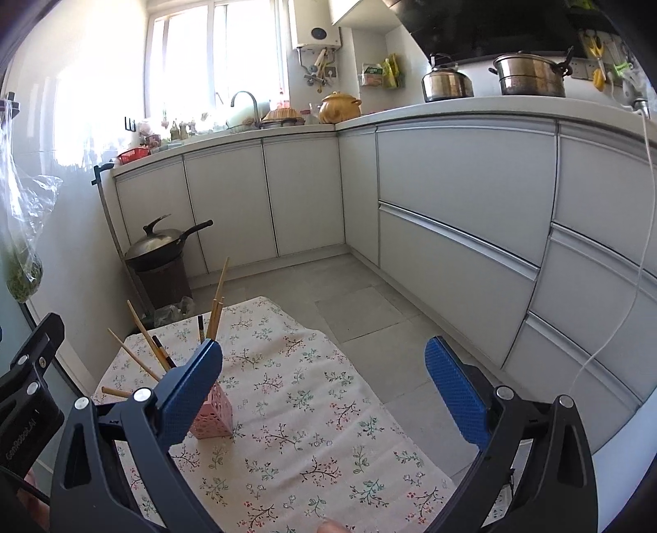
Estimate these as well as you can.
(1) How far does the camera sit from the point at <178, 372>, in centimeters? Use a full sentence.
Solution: From the viewpoint of this photo, the point at <178, 372> is 7.9 cm away.
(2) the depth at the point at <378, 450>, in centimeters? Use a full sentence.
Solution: Measured from the camera, the point at <378, 450> is 29.4 cm away.
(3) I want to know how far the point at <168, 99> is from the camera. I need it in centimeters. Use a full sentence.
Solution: The point at <168, 99> is at a depth of 127.2 cm.
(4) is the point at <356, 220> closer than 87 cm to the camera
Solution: No
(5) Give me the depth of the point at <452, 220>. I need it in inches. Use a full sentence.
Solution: From where the picture was taken, the point at <452, 220> is about 26.2 in away.
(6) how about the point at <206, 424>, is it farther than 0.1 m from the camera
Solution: Yes
